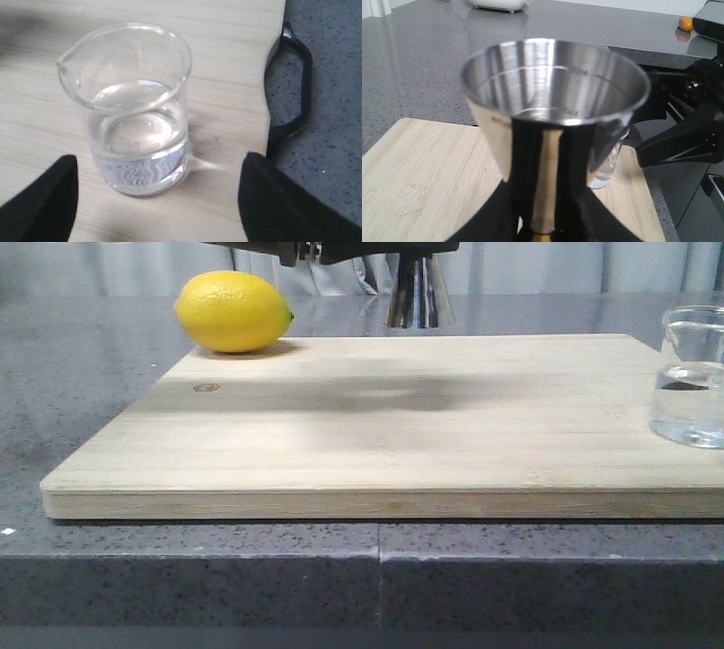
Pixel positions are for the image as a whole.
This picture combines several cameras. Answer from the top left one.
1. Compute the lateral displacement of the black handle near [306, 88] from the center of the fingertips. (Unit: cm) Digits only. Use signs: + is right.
+9
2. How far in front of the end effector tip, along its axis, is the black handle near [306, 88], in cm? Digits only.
10
